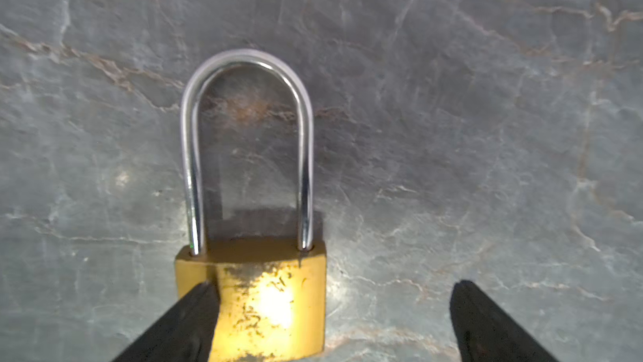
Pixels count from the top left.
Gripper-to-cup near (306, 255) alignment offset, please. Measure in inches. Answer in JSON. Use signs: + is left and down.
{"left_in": null, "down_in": null}
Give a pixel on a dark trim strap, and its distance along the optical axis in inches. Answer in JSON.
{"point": null, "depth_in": null}
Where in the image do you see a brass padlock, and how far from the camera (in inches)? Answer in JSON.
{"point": [269, 308], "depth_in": 4.0}
